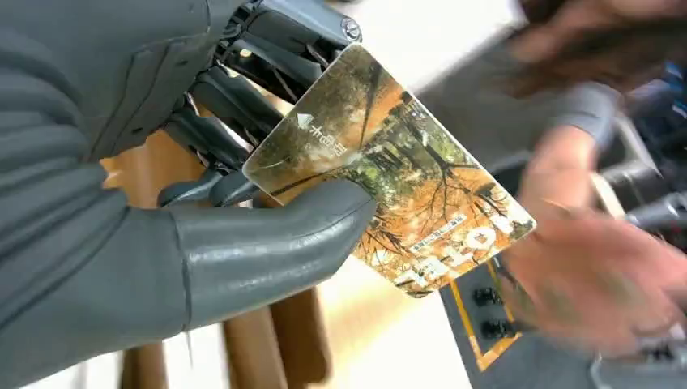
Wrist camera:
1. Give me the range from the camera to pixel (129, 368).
Approx. 18.1 centimetres.
